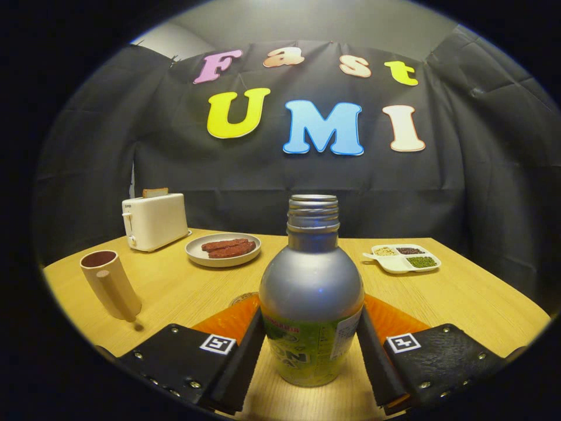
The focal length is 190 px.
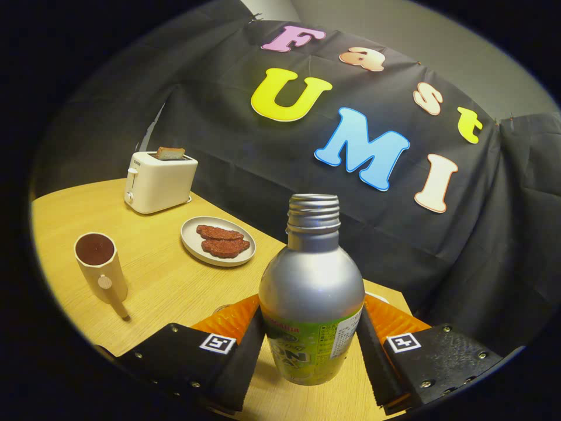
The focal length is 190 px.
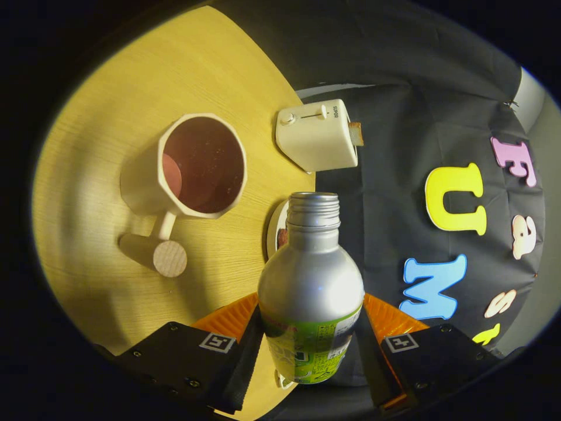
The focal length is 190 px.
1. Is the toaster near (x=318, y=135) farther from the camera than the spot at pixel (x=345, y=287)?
Yes
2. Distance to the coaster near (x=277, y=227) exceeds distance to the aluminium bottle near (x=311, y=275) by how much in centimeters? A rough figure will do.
23 cm
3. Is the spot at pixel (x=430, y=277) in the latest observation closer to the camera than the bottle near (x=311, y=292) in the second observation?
No
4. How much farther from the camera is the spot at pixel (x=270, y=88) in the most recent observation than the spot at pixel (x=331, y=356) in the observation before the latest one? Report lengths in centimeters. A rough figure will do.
29 cm
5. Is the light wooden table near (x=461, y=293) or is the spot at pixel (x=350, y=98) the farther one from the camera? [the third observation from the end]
The spot at pixel (x=350, y=98)
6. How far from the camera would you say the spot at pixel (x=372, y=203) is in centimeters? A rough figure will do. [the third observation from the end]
64 cm
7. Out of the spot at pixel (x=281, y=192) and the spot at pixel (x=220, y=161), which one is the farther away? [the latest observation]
The spot at pixel (x=281, y=192)
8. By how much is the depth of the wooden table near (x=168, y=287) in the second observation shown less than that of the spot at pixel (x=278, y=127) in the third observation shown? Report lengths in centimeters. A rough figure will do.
10 cm
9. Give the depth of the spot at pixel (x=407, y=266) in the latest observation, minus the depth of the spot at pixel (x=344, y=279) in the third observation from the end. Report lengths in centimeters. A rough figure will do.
44 cm
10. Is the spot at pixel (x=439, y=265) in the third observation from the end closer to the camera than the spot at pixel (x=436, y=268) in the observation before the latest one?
Yes
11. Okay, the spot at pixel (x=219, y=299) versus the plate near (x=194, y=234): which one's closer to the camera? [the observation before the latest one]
The spot at pixel (x=219, y=299)
